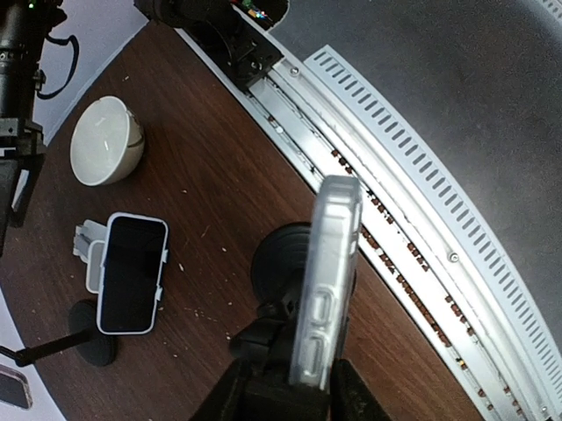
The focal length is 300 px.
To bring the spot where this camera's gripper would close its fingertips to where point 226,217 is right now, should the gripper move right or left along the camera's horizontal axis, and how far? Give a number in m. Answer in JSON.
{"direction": "left", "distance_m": 0.072}

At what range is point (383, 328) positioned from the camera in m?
0.297

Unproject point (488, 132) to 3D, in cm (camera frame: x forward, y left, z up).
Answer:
(27.2, -22.6, 9.8)

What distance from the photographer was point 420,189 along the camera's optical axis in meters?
0.290

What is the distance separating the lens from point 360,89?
1.001ft

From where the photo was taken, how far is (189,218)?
347 millimetres

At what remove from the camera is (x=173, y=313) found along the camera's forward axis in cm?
35.0

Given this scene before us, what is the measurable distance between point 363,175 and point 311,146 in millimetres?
65

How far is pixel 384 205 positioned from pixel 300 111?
0.460ft

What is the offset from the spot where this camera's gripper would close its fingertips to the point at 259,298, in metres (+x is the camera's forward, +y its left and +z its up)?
(0.227, 0.034, -0.035)

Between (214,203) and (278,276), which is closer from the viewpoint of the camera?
(278,276)

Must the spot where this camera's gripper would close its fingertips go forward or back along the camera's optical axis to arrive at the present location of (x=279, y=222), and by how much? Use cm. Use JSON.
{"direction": "forward", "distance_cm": 23.0}

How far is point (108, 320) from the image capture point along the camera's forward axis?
0.965 ft

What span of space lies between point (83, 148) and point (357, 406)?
0.425 meters

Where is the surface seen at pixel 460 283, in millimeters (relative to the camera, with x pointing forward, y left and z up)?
(278, -186, -69)

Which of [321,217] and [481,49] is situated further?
[481,49]

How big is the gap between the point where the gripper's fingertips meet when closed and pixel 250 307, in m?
0.244

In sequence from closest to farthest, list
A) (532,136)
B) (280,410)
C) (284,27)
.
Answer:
1. (280,410)
2. (532,136)
3. (284,27)

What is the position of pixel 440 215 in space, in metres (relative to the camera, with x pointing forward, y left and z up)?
(0.284, -0.160, 0.004)

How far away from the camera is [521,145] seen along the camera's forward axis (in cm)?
26.3

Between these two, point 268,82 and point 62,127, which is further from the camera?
point 62,127

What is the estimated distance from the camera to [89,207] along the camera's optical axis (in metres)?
0.387

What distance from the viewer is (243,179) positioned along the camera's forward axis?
1.093 ft

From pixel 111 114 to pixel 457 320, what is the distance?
497 mm

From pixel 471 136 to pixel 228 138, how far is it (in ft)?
0.926

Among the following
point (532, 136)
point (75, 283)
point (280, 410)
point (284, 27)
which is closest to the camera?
point (280, 410)

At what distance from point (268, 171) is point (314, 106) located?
0.091 m
